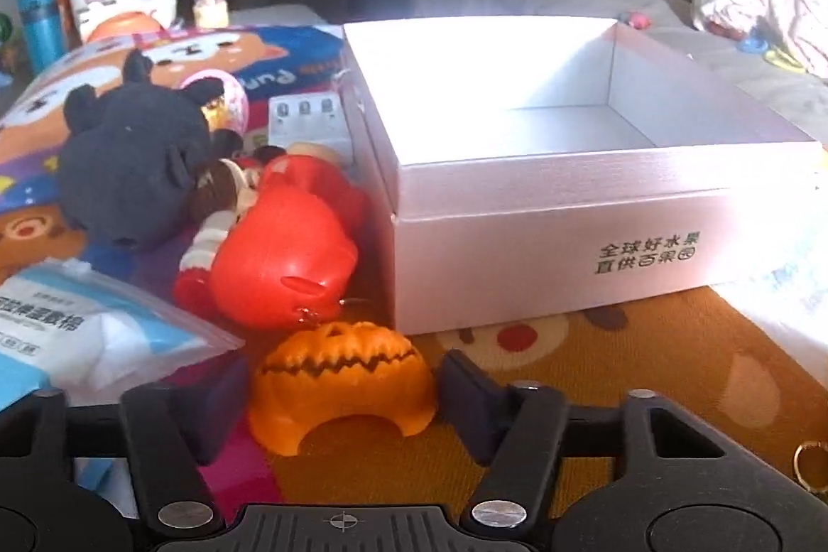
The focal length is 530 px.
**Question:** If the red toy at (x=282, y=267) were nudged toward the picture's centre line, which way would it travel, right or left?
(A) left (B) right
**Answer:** (B)

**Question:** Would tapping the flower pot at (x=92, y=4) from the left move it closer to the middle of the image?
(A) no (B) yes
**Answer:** (B)

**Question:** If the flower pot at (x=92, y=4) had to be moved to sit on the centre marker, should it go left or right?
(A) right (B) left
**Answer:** (A)

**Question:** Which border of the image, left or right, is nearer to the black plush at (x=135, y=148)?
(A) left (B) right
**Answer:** (A)

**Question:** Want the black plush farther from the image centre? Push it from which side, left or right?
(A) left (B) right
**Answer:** (B)

